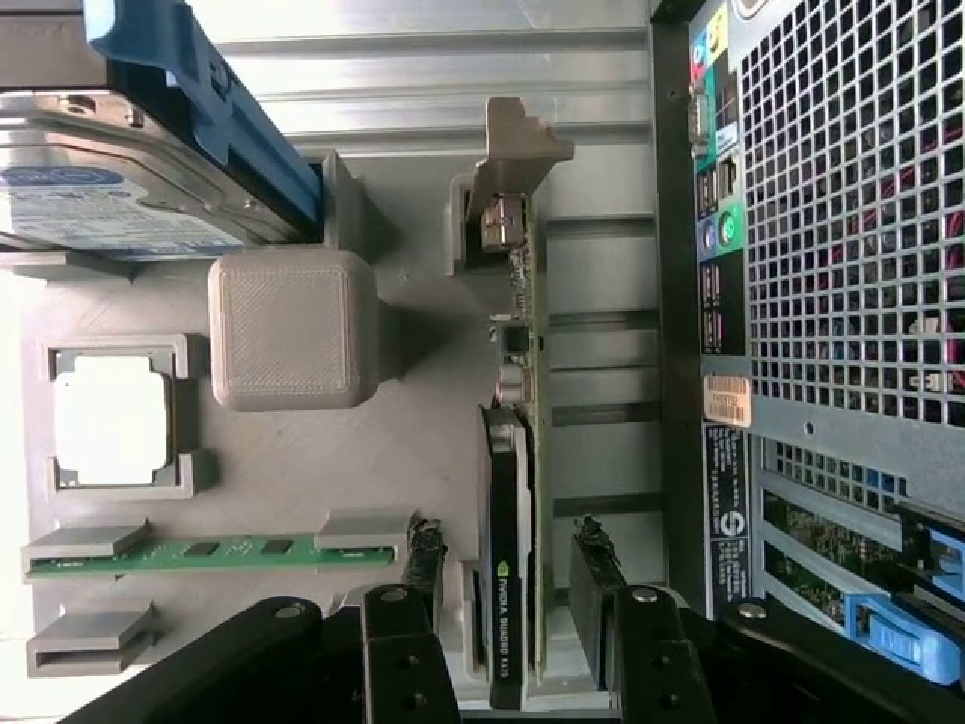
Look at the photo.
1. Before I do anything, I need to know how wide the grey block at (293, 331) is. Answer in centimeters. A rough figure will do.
Approx. 3 centimeters
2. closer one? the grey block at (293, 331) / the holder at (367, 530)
The grey block
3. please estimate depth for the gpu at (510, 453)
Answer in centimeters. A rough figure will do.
Approx. 17 centimeters
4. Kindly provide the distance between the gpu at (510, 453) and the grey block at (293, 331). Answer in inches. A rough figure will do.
Approx. 3 inches
